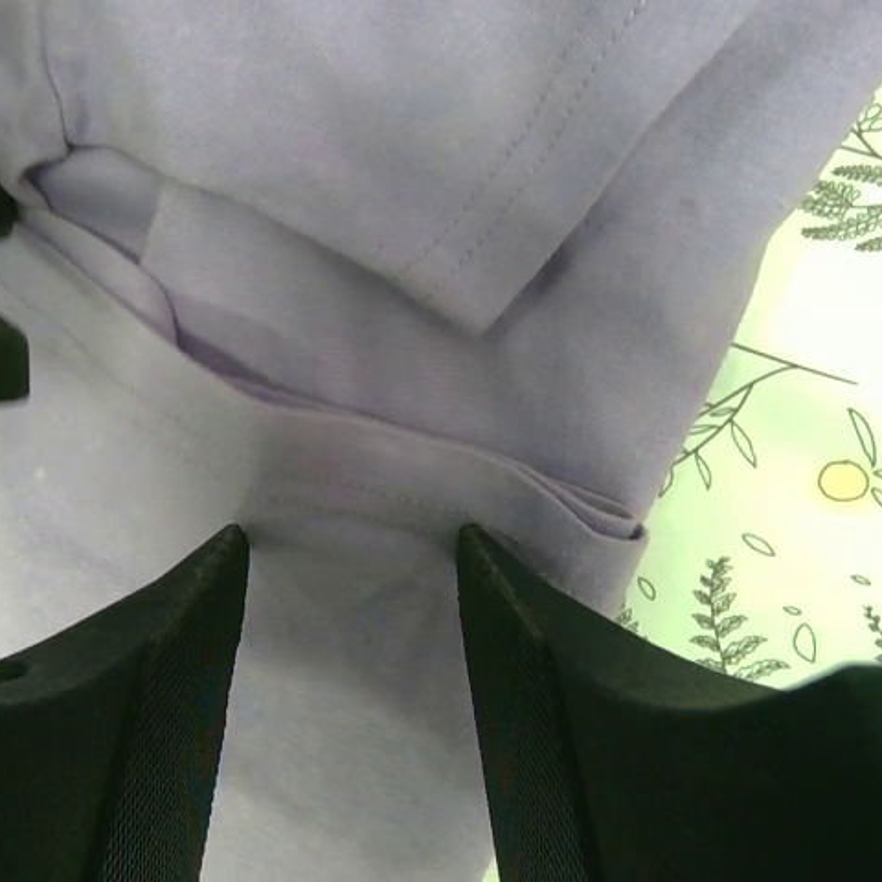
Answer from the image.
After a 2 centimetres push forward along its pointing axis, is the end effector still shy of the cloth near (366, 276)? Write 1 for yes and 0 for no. 1
